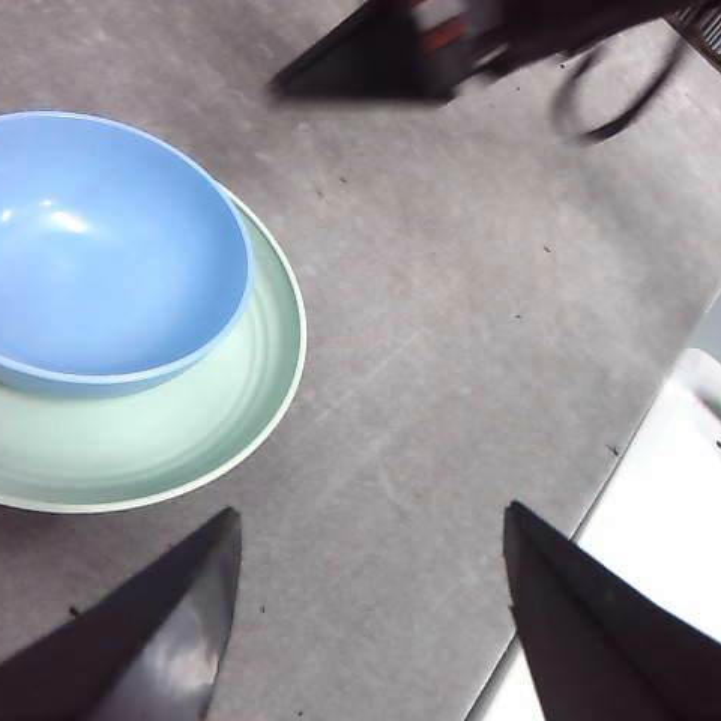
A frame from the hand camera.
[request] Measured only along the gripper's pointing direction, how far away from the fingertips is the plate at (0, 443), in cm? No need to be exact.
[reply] 14 centimeters
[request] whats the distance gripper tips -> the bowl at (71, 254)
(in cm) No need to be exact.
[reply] 24 centimeters
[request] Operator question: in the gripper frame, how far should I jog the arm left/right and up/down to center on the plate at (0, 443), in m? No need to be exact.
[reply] 0.15 meters left and 0.06 meters down
